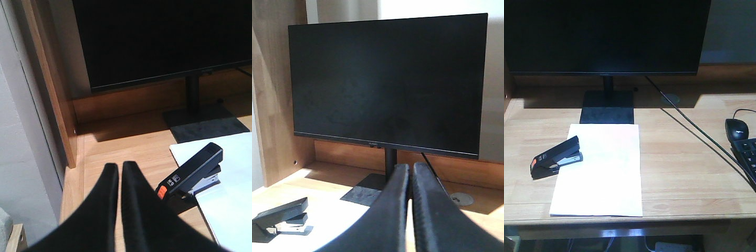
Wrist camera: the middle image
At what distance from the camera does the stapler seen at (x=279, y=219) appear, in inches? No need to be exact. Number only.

21

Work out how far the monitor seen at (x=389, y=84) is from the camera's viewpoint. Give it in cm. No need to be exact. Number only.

63

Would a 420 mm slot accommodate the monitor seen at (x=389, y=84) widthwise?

Yes

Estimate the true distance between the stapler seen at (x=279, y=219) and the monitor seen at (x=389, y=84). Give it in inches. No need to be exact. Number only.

15

